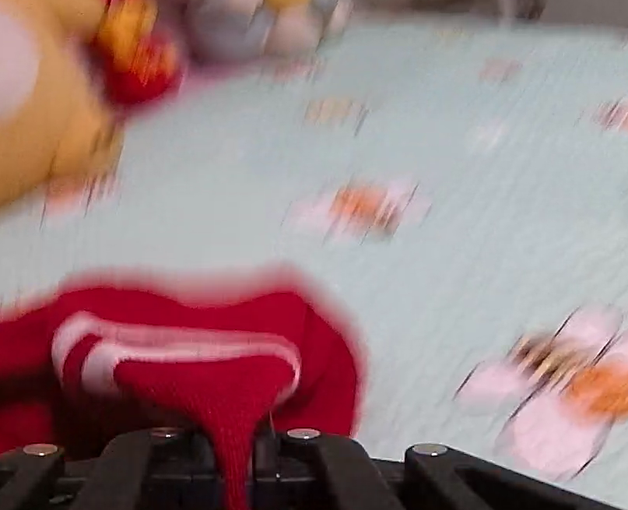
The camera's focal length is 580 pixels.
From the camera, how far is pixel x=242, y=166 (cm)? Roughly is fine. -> The depth is 76cm.
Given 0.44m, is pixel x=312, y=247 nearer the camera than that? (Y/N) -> N.
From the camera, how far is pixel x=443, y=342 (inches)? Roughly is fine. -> Maybe 17in.
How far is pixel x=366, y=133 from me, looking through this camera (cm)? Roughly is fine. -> 81cm.
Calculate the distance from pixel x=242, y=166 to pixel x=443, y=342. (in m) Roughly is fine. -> About 0.43m, straight-line.
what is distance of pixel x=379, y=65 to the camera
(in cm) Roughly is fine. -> It's about 115cm away.
